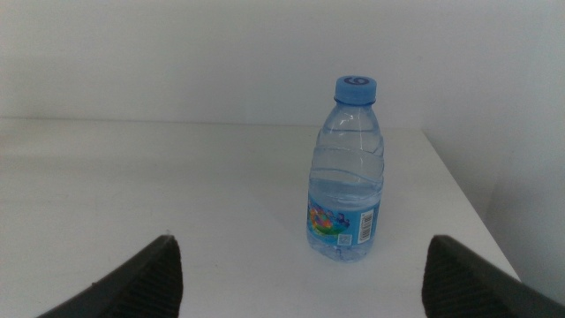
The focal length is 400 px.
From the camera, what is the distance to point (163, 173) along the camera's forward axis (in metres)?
0.509

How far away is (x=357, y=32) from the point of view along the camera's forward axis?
0.576 meters

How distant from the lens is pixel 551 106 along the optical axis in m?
0.541

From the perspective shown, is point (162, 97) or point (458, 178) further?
point (458, 178)

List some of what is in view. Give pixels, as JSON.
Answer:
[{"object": "water bottle", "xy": [346, 172]}]

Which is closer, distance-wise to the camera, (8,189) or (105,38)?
(8,189)

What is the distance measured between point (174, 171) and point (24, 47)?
0.317 meters

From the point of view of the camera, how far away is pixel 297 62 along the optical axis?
60.1cm

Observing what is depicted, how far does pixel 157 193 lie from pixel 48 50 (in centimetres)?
31.3

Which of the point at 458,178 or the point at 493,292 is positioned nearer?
the point at 493,292

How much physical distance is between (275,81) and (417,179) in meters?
0.255

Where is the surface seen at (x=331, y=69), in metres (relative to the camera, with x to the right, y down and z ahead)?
(0.075, -0.135, 0.605)

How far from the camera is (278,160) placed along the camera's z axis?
1.819ft

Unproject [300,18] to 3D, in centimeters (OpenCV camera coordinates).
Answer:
(2.6, -19.9, 56.7)

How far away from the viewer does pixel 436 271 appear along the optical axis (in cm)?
11.0

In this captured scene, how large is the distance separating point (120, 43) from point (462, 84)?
0.515m

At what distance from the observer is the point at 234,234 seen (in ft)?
1.347

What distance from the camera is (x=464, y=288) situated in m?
0.095
